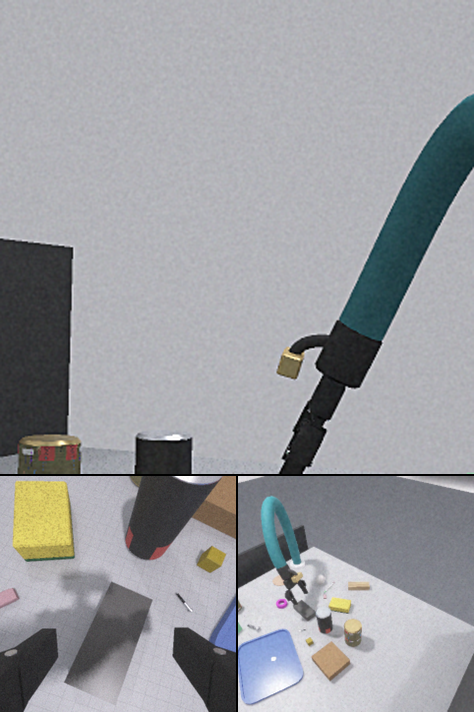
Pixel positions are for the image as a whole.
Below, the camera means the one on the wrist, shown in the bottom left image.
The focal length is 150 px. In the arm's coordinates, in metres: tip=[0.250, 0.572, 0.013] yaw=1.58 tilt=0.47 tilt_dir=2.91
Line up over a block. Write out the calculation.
Block: at (109, 644)
Spot straight below the gripper: (108, 642)
Error right in the picture ≈ 0.002 m
Error up in the picture ≈ -0.002 m
Picture right, in the arm's axes = (cos(yaw), sin(yaw)) = (cos(1.58), sin(1.58)) = (-0.009, 1.000)
Picture up, in the arm's axes = (-sin(yaw), cos(yaw)) = (-1.000, -0.009)
Move = error right × picture right + error up × picture up = 0.002 × (-0.009, 1.000) + (-0.002) × (-1.000, -0.009) = (0.002, 0.002) m
Target = tip + move = (0.250, 0.572) + (0.002, 0.002) = (0.252, 0.574) m
Distance to move = √(0.002² + 0.002²) = 0.003 m
Already lined up (within 0.02 m)? 0.003 < 0.02, so yes
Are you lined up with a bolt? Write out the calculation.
Bolt: at (184, 603)
Spot straight below the gripper: (108, 642)
Error right in the picture ≈ 0.108 m
Error up in the picture ≈ 0.051 m
Picture right, in the arm's axes = (cos(yaw), sin(yaw)) = (cos(1.58), sin(1.58)) = (-0.009, 1.000)
Picture up, in the arm's axes = (-sin(yaw), cos(yaw)) = (-1.000, -0.009)
Move = error right × picture right + error up × picture up = 0.108 × (-0.009, 1.000) + 0.051 × (-1.000, -0.009) = (-0.052, 0.108) m
Target = tip + move = (0.250, 0.572) + (-0.052, 0.108) = (0.198, 0.680) m
Distance to move = √((-0.052)² + 0.108²) = 0.120 m
Lined up (within 0.02 m)? 0.120 ≥ 0.02, so no
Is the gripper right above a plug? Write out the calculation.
Plug: at (1, 599)
Spot straight below the gripper: (108, 642)
Error right in the picture ≈ -0.127 m
Error up in the picture ≈ 0.049 m
Picture right, in the arm's axes = (cos(yaw), sin(yaw)) = (cos(1.58), sin(1.58)) = (-0.009, 1.000)
Picture up, in the arm's axes = (-sin(yaw), cos(yaw)) = (-1.000, -0.009)
Move = error right × picture right + error up × picture up = -0.127 × (-0.009, 1.000) + 0.049 × (-1.000, -0.009) = (-0.048, -0.127) m
Target = tip + move = (0.250, 0.572) + (-0.048, -0.127) = (0.202, 0.445) m
Distance to move = √((-0.048)² + (-0.127)²) = 0.136 m
Lined up (within 0.02 m)? 0.136 ≥ 0.02, so no
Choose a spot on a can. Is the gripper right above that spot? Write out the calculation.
Can: at (170, 497)
Spot straight below the gripper: (108, 642)
Error right in the picture ≈ 0.047 m
Error up in the picture ≈ 0.119 m
Picture right, in the arm's axes = (cos(yaw), sin(yaw)) = (cos(1.58), sin(1.58)) = (-0.009, 1.000)
Picture up, in the arm's axes = (-sin(yaw), cos(yaw)) = (-1.000, -0.009)
Move = error right × picture right + error up × picture up = 0.047 × (-0.009, 1.000) + 0.119 × (-1.000, -0.009) = (-0.119, 0.046) m
Target = tip + move = (0.250, 0.572) + (-0.119, 0.046) = (0.131, 0.618) m
Distance to move = √((-0.119)² + 0.046²) = 0.128 m
Lined up (within 0.02 m)? 0.128 ≥ 0.02, so no
